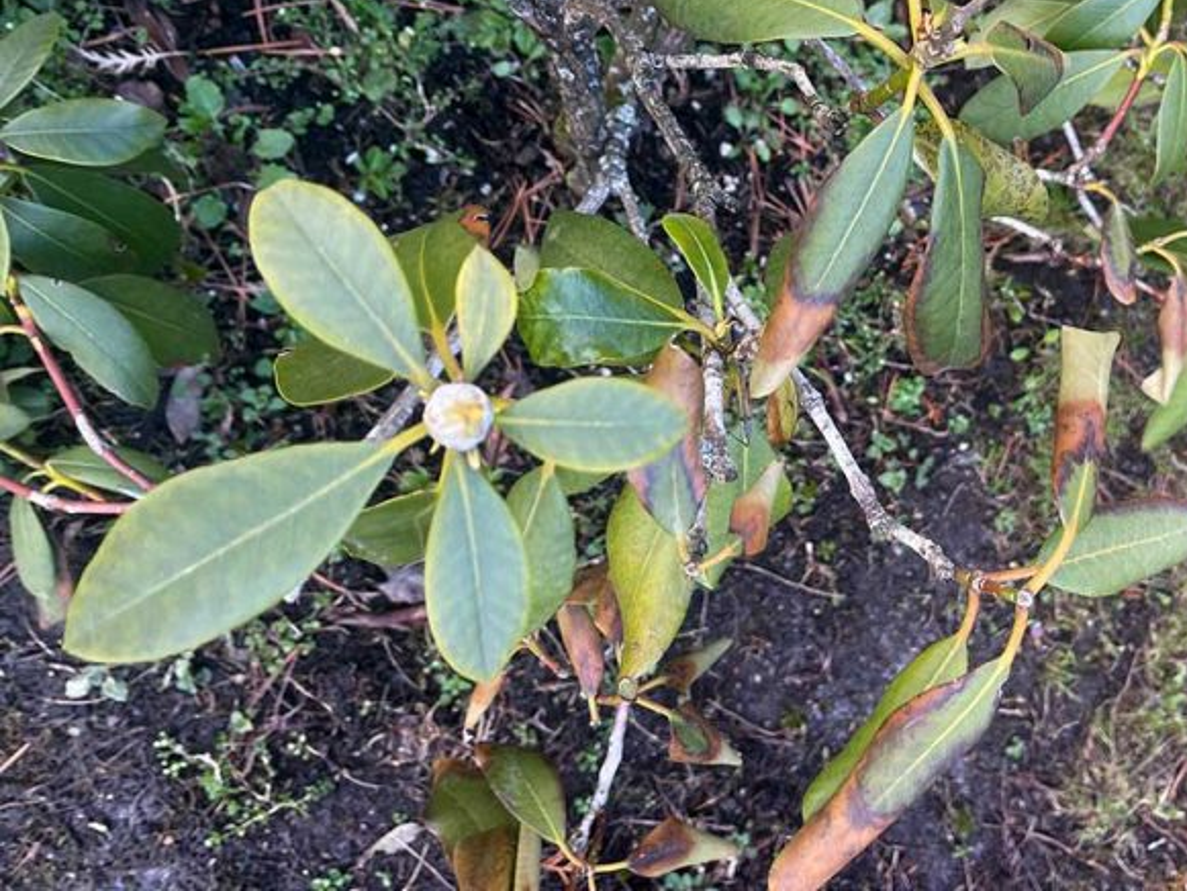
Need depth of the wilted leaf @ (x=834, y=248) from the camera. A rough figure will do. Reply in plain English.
46 centimetres from the camera.
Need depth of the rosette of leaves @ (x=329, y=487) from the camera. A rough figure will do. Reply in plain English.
39 centimetres from the camera.
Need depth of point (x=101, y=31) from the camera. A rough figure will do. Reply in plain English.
68 centimetres from the camera.
